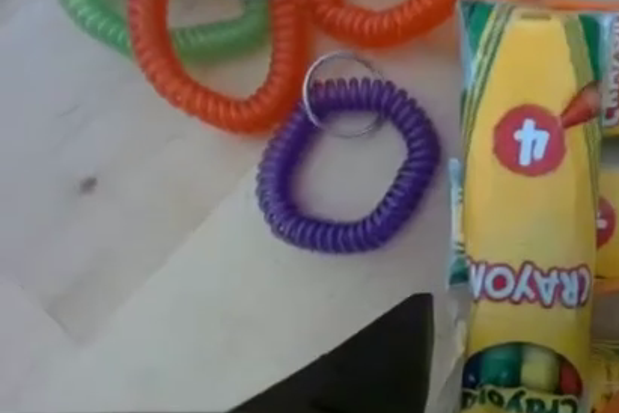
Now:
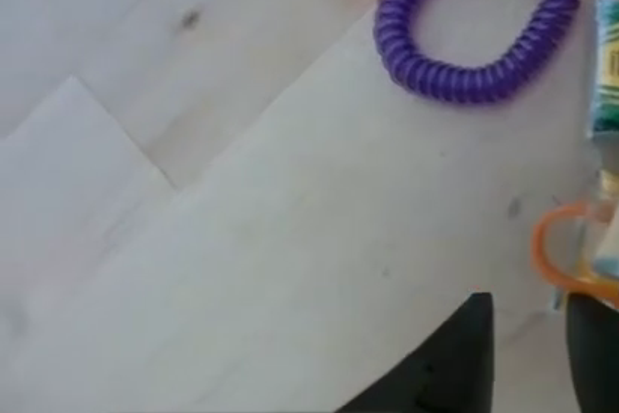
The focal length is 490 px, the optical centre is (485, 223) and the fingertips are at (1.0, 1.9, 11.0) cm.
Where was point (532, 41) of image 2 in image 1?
[398, 197]
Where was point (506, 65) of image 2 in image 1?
[375, 221]
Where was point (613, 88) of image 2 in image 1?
[463, 246]
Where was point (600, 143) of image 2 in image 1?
[456, 295]
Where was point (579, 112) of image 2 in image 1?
[442, 260]
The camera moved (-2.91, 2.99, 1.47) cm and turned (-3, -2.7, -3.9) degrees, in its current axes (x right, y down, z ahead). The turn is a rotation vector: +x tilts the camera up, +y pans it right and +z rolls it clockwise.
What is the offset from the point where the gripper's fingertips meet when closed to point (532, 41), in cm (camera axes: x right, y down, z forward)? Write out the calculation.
In image 1: (398, 197)
Lens distortion: small
Corrected for the turn = (398, 197) rotated by (3, 2.7, 3.9) degrees = (424, 166)
Shift in y = 166 − 41 = 125 px
Pixels from centre = 166 − 223 = -57 px
Depth = (focal length × move down − pixels from centre × move ahead) ÷ shift = (490 × 2.99 − (-57) × 1.47) ÷ 125 = (1465.1 − (-83.79)) ÷ 125 = 1548.89 ÷ 125 = 12.4 cm
Right of the camera = (x − centre x) × depth ÷ focal length = (532 − 485) × 12.4 ÷ 490 = 1.2 cm
Down from the camera = (y − centre y) × depth ÷ focal length = (41 − 223) × 12.4 ÷ 490 = -4.6 cm
Offset = (right, down, depth) − fingertips = (1.2, -4.6, 12.4) − (1.0, 1.9, 11.0) = (0.2, -6.5, 1.4) cm
Between the fingers? no
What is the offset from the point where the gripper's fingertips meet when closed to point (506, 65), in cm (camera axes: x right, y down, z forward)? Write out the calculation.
In image 1: (375, 221)
Lens distortion: small
Corrected for the turn = (375, 221) rotated by (3, 2.7, 3.9) degrees = (400, 189)
Shift in y = 189 − 65 = 124 px
Pixels from centre = 189 − 223 = -34 px
Depth = (focal length × move down − pixels from centre × move ahead) ÷ shift = (490 × 2.99 − (-34) × 1.47) ÷ 124 = (1465.1 − (-49.98)) ÷ 124 = 1515.08 ÷ 124 = 12.2 cm
Right of the camera = (x − centre x) × depth ÷ focal length = (506 − 485) × 12.2 ÷ 490 = 0.5 cm
Down from the camera = (y − centre y) × depth ÷ focal length = (65 − 223) × 12.2 ÷ 490 = -3.9 cm
Offset = (right, down, depth) − fingertips = (0.5, -3.9, 12.2) − (1.0, 1.9, 11.0) = (-0.5, -5.8, 1.2) cm
Between the fingers? no
